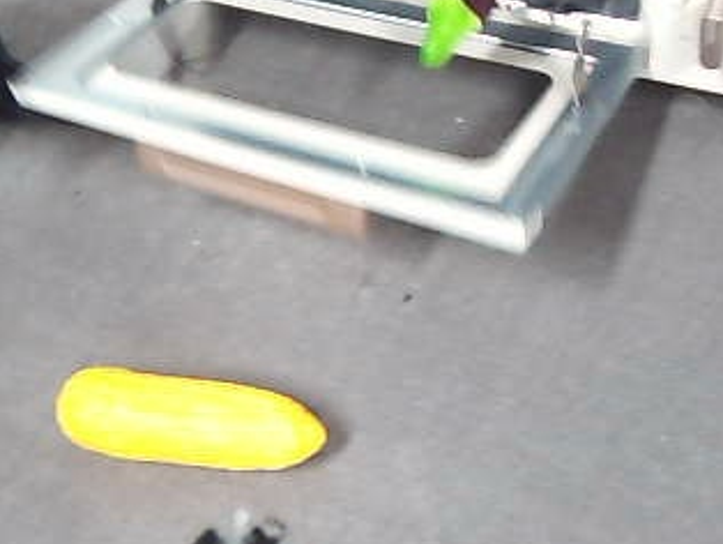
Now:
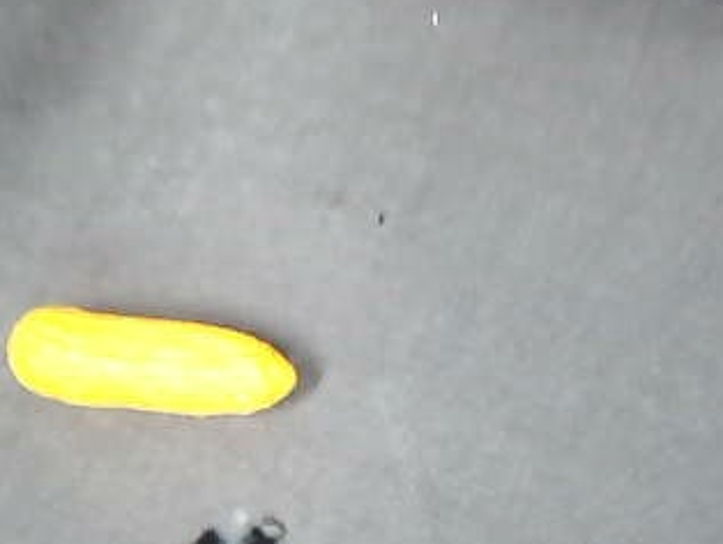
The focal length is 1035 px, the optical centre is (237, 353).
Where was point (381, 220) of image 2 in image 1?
[407, 298]
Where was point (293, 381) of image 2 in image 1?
[322, 439]
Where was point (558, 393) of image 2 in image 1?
[571, 458]
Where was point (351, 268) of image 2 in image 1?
[378, 341]
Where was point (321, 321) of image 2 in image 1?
[349, 388]
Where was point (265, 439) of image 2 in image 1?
[295, 495]
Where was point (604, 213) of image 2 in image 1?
[613, 296]
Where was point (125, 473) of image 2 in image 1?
[160, 525]
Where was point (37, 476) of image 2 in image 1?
[77, 526]
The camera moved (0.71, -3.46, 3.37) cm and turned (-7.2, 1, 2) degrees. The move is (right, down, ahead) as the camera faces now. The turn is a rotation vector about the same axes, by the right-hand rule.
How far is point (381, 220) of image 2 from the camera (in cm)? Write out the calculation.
Same point in image 1: (407, 298)
Lens distortion: small
Corrected for the turn = (407, 298) rotated by (7.2, -1, -2) degrees = (387, 161)
Parallax in y = 161 - 220 = -59 px
Pixels from centre = 161 - 353 = -192 px
Depth = (focal length × move down - pixels from centre × move ahead) / parallax = (1035 × (-3.46) - (-192) × 3.37) / (-59) = (-3581.1 - (-647.04)) / (-59) = -2934.06 / (-59) = 49.7 cm
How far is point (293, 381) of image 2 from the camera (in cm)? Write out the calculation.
Same point in image 1: (322, 439)
Lens distortion: small
Corrected for the turn = (322, 439) rotated by (7.2, -1, -2) degrees = (304, 306)
Parallax in y = 306 - 381 = -75 px
Pixels from centre = 306 - 353 = -47 px
Depth = (focal length × move down - pixels from centre × move ahead) / parallax = (1035 × (-3.46) - (-47) × 3.37) / (-75) = (-3581.1 - (-158.39)) / (-75) = -3422.71 / (-75) = 45.6 cm
